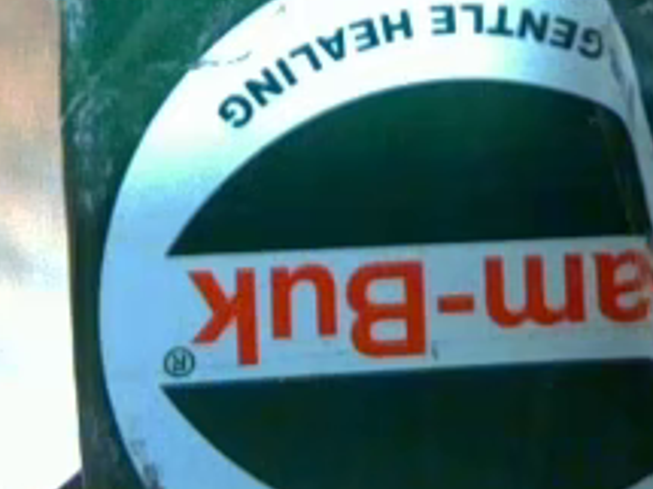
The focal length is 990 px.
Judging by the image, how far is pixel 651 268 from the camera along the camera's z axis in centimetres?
7.0

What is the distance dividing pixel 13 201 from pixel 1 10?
0.067ft

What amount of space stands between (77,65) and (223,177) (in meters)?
0.013

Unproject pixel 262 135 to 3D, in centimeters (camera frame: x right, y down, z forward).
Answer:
(-0.4, -0.8, 7.2)

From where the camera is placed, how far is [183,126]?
0.238 feet

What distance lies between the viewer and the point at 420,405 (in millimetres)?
72

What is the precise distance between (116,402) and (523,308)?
0.098 feet

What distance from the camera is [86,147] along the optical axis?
7.4 cm

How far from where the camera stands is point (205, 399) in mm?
73

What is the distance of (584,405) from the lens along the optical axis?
0.071 m

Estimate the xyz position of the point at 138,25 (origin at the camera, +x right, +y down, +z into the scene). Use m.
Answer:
(-0.013, -0.016, 0.072)

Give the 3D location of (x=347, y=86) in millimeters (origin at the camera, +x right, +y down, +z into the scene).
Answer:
(2, -12, 71)

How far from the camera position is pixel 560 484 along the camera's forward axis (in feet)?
0.234

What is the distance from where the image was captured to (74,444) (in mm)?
116

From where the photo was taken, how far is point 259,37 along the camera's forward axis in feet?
0.235

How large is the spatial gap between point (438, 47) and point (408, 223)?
1.3 cm
